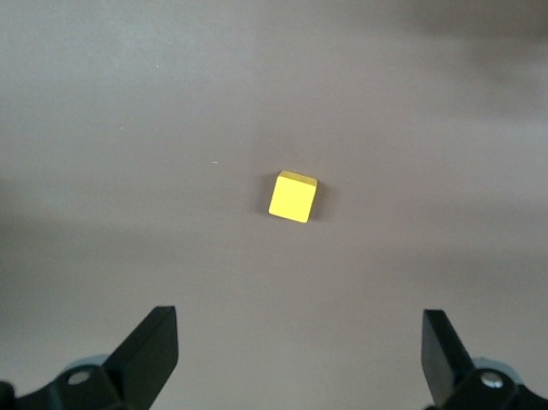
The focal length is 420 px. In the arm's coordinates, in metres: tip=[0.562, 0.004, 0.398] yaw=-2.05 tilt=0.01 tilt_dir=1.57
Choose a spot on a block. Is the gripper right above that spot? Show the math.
Block: pixel (293, 196)
Spot straight below the gripper: (323, 176)
Gap right in the picture ~ -0.037 m
Gap up in the picture ~ -0.018 m
Picture right, in the arm's axes = (cos(yaw), sin(yaw)) = (cos(-2.05), sin(-2.05)) = (-0.461, -0.887)
Picture up, in the arm's axes = (-sin(yaw), cos(yaw)) = (0.887, -0.461)
Move = gap right * picture right + gap up * picture up = -0.037 * (-0.461, -0.887) + (-0.018) * (0.887, -0.461) = (0.001, 0.041) m
New position = tip + move = (0.562, 0.004) + (0.001, 0.041) = (0.563, 0.045) m
Length of the move = sqrt(0.001**2 + 0.041**2) = 0.041 m
Lined up (within 0.02 m)? 0.041 >= 0.02, so no
